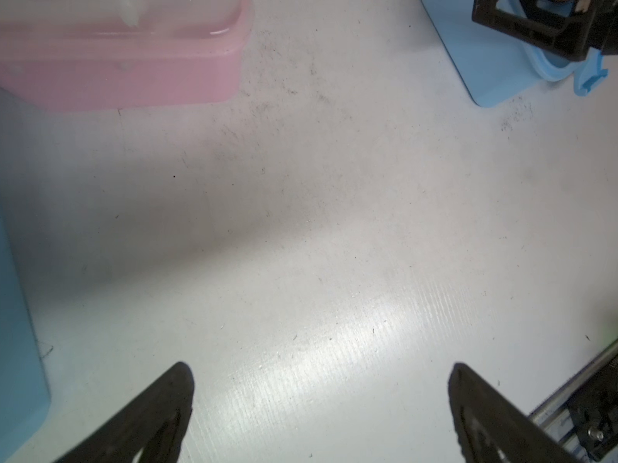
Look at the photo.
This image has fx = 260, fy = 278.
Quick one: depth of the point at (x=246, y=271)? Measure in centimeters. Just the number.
20.8
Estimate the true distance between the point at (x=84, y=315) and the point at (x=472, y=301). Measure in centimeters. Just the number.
32.6
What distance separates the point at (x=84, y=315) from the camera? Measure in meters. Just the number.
0.183
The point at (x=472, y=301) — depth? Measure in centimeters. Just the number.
25.6
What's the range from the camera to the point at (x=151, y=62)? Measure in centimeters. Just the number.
14.2
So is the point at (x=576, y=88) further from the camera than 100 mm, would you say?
yes
